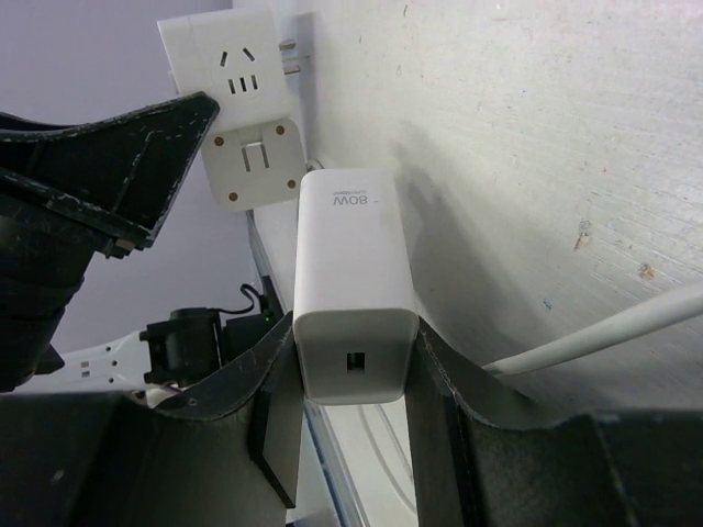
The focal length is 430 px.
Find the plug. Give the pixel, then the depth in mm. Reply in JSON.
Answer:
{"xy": [349, 258], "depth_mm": 112}

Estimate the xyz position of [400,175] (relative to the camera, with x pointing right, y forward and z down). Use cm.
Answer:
(1.6, 16.8, -3.7)

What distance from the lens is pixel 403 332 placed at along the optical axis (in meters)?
0.11

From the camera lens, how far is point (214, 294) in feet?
2.71

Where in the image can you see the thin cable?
[615,327]

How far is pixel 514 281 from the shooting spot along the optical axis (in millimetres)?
113

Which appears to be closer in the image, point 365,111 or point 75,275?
point 365,111

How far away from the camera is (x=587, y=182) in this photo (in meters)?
0.09

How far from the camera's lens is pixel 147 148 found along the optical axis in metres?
0.22

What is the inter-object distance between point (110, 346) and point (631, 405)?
53.1 centimetres

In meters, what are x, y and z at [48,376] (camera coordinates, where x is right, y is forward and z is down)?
(-0.326, 0.446, 0.110)

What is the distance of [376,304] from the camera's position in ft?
0.34

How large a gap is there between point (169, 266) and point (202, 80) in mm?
603

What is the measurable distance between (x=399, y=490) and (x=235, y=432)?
0.603 feet

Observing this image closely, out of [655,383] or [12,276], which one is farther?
[12,276]

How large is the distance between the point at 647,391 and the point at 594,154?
46 millimetres

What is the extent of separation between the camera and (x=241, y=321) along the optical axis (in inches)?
20.80

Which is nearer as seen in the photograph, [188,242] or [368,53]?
[368,53]

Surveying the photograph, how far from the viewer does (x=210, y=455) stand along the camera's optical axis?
5.0 centimetres
